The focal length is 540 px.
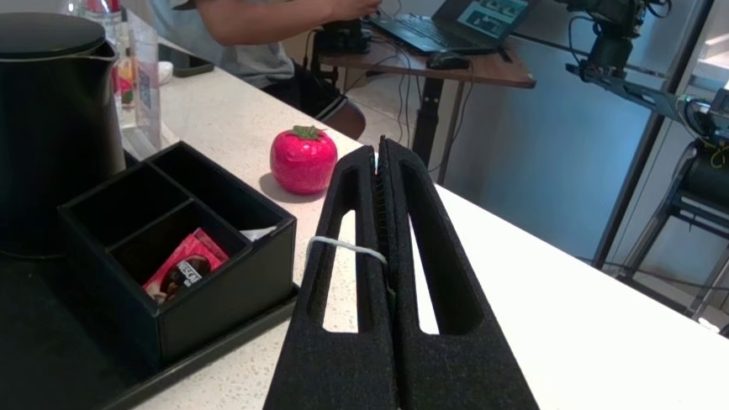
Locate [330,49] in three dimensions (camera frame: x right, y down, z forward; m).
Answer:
(-0.080, -0.372, 1.265)

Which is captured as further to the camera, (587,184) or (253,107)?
(587,184)

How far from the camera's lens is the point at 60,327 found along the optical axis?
15.84 inches

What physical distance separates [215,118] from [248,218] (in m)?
0.387

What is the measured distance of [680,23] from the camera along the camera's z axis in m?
1.323

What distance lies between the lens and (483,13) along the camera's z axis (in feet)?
4.667

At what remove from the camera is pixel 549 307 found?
487mm

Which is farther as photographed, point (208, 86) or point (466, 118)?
point (466, 118)

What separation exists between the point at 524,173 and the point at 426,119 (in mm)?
428

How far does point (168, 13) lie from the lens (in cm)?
118.7

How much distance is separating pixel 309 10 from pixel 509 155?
0.873m

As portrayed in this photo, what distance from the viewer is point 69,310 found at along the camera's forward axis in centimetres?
41.8

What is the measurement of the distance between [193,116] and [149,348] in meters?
0.470

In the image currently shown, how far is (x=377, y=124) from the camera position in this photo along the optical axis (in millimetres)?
2749

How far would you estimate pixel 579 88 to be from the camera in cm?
152.1

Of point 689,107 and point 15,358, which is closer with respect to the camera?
point 15,358

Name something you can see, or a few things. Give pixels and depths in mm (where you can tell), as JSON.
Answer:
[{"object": "black kettle", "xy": [33, 122], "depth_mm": 407}, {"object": "thin white string", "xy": [367, 251]}]

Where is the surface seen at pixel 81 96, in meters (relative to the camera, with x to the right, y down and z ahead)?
(-0.229, -0.089, 0.421)
